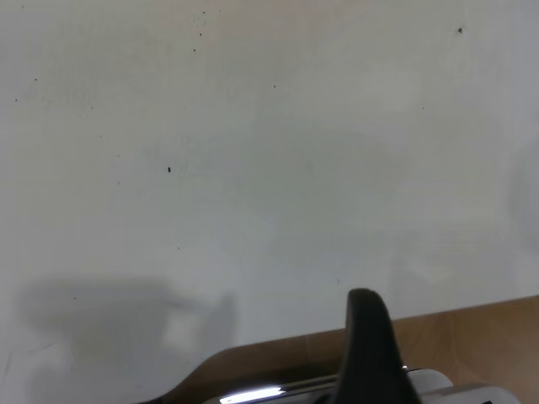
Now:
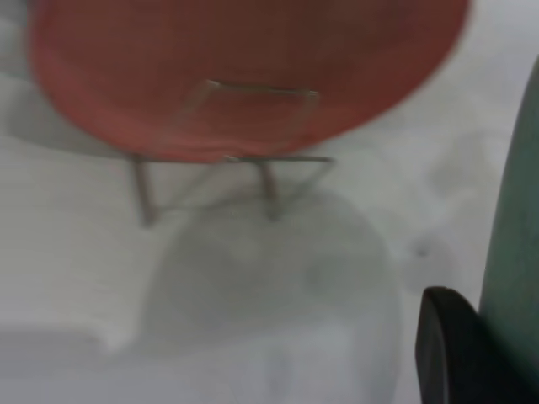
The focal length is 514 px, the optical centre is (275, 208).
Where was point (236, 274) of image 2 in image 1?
[299, 25]
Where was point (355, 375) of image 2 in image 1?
[389, 113]
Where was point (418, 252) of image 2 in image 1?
[456, 32]
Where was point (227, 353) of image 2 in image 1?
[289, 79]
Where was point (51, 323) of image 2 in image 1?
[167, 36]
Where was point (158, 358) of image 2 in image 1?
[239, 73]
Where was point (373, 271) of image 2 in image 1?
[413, 40]
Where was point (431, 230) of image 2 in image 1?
[471, 15]
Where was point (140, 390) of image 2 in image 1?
[226, 91]
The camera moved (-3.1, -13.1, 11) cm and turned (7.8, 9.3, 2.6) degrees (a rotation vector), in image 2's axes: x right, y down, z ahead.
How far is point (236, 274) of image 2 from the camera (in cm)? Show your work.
In image 1: (299, 25)
Lens distortion: small
Corrected for the turn = (299, 25) rotated by (-7.8, -9.3, -2.6) degrees = (209, 101)
Disparity in y = 101 − 274 = -173 px
Pixels from centre = 101 − 208 = -107 px
Depth = (focal length × move down − pixels from centre × move ahead) ÷ disparity = (514 × (-13.1) − (-107) × 11) ÷ (-173) = (-6733.4 − (-1177)) ÷ (-173) = -5556.4 ÷ (-173) = 32.1 cm
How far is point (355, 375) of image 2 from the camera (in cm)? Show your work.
In image 1: (389, 113)
Lens distortion: small
Corrected for the turn = (389, 113) rotated by (-7.8, -9.3, -2.6) degrees = (300, 182)
Disparity in y = 182 − 375 = -193 px
Pixels from centre = 182 − 208 = -26 px
Depth = (focal length × move down − pixels from centre × move ahead) ÷ disparity = (514 × (-13.1) − (-26) × 11) ÷ (-193) = (-6733.4 − (-286)) ÷ (-193) = -6447.4 ÷ (-193) = 33.4 cm
